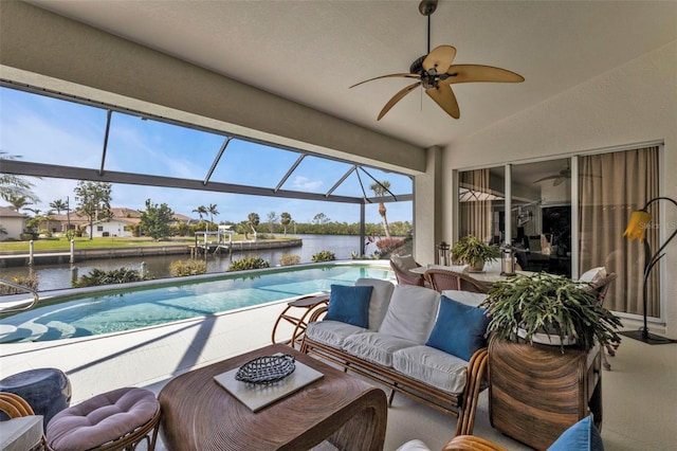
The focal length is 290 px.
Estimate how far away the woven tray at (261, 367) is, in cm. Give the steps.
Endpoints: (235, 376), (295, 364)
Physical span ≈ 39.7 cm
Span in pixels = √((295 - 235)² + (376 - 364)²) = 61 px
Depth = focal length × physical span / span in pixels = 290 × 39.7 / 61 = 188.7 cm
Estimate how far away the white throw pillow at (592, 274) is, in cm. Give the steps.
Endpoints: (578, 280), (606, 271)
Physical span ≈ 32.6 cm
Span in pixels = √((606 - 578)² + (280 - 271)²) = 29 px
Depth = focal length × physical span / span in pixels = 290 × 32.6 / 29 = 326.0 cm
